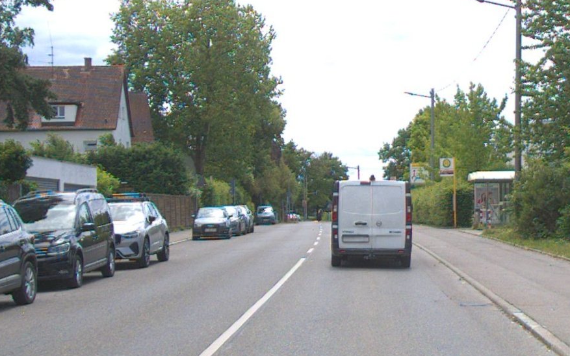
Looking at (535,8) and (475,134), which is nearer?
(535,8)

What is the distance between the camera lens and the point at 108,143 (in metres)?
69.9

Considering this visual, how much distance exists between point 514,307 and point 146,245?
45.5 feet

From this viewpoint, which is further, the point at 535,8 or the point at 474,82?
the point at 474,82

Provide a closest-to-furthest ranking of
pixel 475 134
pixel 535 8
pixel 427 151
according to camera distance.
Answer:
1. pixel 535 8
2. pixel 475 134
3. pixel 427 151

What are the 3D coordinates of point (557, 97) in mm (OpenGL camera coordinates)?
(9221, 2599, -34900)

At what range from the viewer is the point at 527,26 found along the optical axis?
1604 inches

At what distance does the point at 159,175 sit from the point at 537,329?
55.6 meters

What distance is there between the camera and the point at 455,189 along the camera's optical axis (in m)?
55.0

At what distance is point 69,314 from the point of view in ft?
51.7

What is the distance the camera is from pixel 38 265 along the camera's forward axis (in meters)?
18.1

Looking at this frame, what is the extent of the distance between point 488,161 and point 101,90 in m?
34.2

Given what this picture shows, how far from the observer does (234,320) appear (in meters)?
13.5

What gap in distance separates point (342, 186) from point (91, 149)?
193 feet

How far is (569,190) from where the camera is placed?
34845 millimetres

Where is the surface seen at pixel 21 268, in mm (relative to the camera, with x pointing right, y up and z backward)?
(-4158, -1378, -17231)

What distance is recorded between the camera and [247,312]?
14.3m

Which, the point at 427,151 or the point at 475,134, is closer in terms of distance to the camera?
the point at 475,134

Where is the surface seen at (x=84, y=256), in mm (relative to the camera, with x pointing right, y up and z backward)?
(-3920, -1486, -21190)

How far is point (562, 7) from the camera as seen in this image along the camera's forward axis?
3872 centimetres

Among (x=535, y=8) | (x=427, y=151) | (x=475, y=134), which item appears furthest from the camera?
(x=427, y=151)

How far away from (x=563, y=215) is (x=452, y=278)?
15.6m

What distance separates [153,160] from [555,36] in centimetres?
3330
